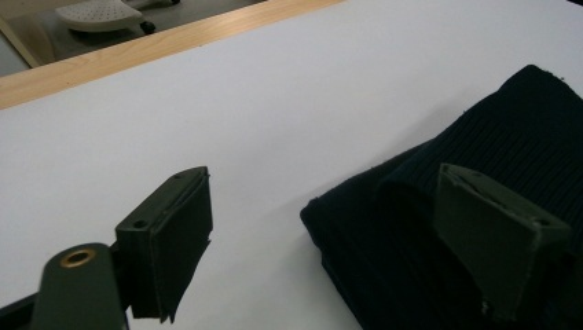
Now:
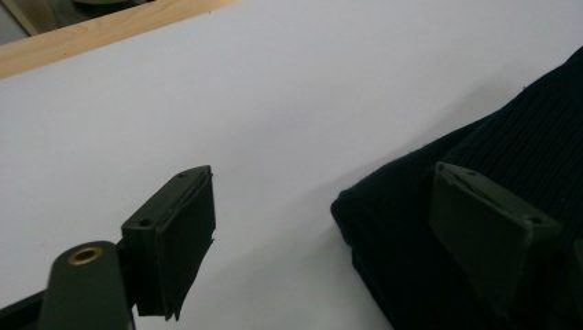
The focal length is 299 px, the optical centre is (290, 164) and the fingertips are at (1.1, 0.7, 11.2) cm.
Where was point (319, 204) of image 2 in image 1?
[295, 213]
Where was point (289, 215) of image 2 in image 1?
[268, 223]
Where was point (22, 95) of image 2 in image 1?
[28, 122]
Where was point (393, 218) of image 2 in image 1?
[355, 223]
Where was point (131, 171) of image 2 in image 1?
[128, 187]
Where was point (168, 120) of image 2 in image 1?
[162, 141]
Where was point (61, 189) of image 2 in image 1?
[63, 204]
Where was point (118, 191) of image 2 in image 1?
[116, 205]
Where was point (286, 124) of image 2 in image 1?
[267, 144]
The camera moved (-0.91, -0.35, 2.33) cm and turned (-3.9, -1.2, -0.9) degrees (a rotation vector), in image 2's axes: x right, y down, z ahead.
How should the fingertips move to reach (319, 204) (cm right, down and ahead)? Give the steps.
Same point in image 1: (295, 213)
Lens distortion: small
Corrected for the turn = (295, 213) rotated by (3.9, 1.2, 0.9) degrees = (301, 192)
Parallax in x = 301 - 319 = -18 px
Pixels from centre = 301 - 290 = 11 px
Depth = (focal length × move right - pixels from centre × move ahead) / parallax = (299 × (-0.91) - 11 × 2.33) / (-18) = (-272.09 - 25.63) / (-18) = -297.72 / (-18) = 16.5 cm
Right of the camera = (x - centre x) × depth / focal length = (319 - 290) × 16.5 / 299 = 1.6 cm
Down from the camera = (y - centre y) × depth / focal length = (204 - 164) × 16.5 / 299 = 2.2 cm
Offset = (right, down, depth) - fingertips = (1.6, 2.2, 16.5) - (1.1, 0.7, 11.2) = (0.5, 1.5, 5.3) cm
Between the fingers? no
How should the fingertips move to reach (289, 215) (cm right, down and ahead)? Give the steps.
Same point in image 1: (268, 223)
Lens distortion: small
Corrected for the turn = (268, 223) rotated by (3.9, 1.2, 0.9) degrees = (274, 202)
Parallax in x = 274 - 289 = -15 px
Pixels from centre = 274 - 290 = -16 px
Depth = (focal length × move right - pixels from centre × move ahead) / parallax = (299 × (-0.91) - (-16) × 2.33) / (-15) = (-272.09 - (-37.28)) / (-15) = -234.81 / (-15) = 15.7 cm
Right of the camera = (x - centre x) × depth / focal length = (289 - 290) × 15.7 / 299 = -0.1 cm
Down from the camera = (y - centre y) × depth / focal length = (215 - 164) × 15.7 / 299 = 2.7 cm
Offset = (right, down, depth) - fingertips = (-0.1, 2.7, 15.7) - (1.1, 0.7, 11.2) = (-1.2, 2.0, 4.5) cm
Between the fingers? no
